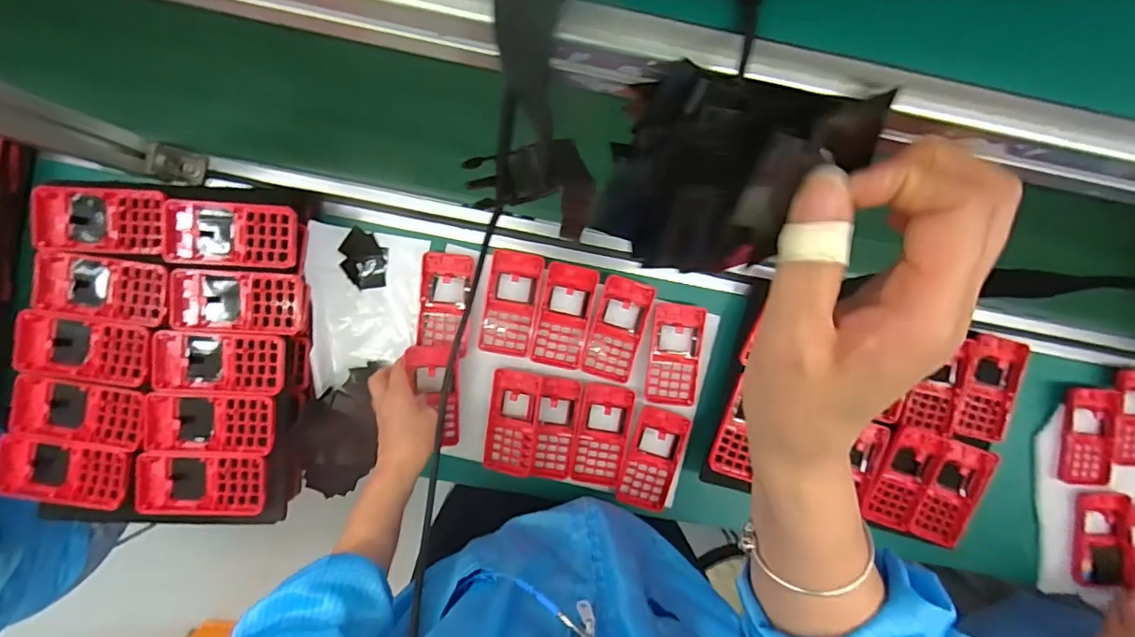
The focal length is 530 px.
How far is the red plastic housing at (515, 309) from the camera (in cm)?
62.7
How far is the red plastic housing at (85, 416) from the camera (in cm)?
54.0
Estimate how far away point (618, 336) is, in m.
0.627
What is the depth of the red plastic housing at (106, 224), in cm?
53.0
